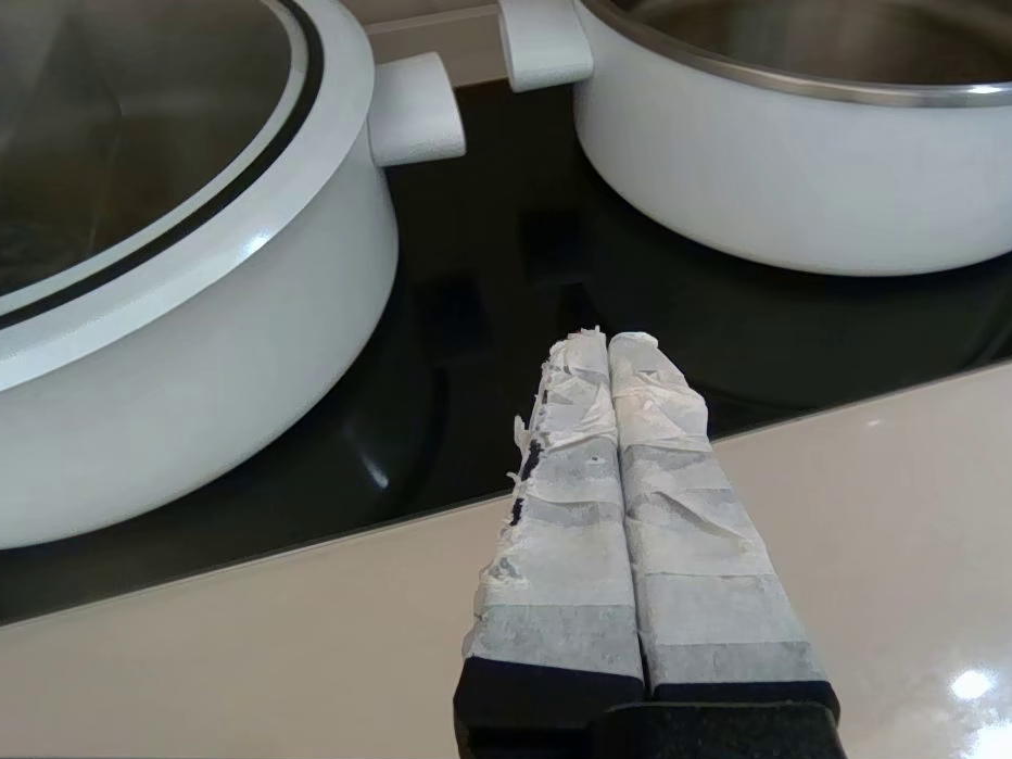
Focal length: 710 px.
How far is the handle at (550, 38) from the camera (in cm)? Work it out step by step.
True size ~ 4.2 cm
Edges: (502, 47), (584, 32)
Size in the image = sqrt((584 - 502)**2 + (47 - 32)**2) = 83 px
Distance = focal length * true size / size in the image = 710 * 4.2 / 83 = 35.9 cm
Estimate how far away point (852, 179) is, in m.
0.328
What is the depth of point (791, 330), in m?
0.363
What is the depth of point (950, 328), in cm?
36.0
